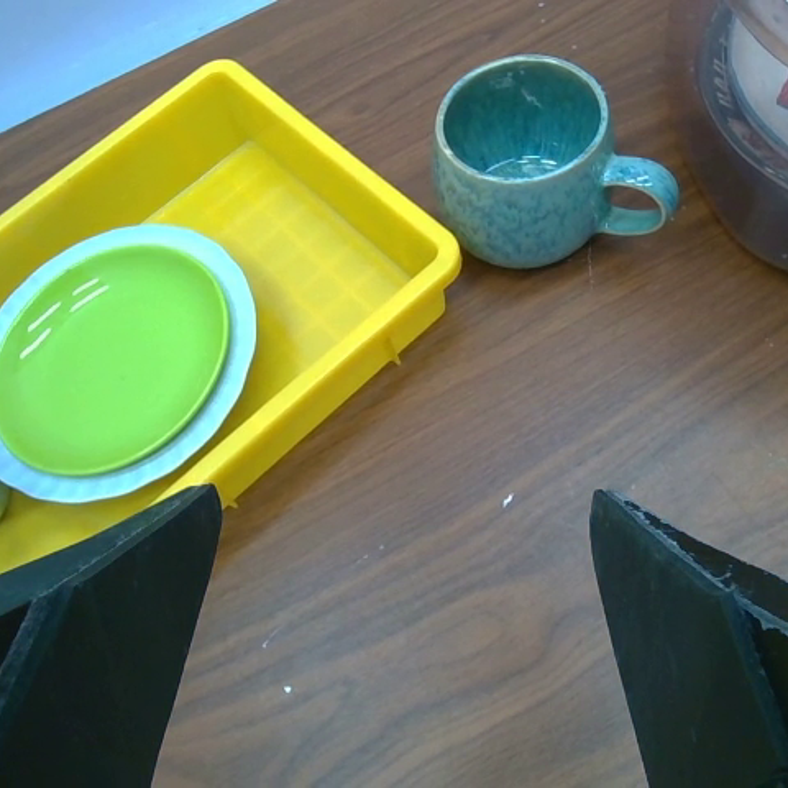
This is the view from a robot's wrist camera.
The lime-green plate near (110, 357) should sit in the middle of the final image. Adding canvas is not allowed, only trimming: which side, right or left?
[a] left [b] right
b
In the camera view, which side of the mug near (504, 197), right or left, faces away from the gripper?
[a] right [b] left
a
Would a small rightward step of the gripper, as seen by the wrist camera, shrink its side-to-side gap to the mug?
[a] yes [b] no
a
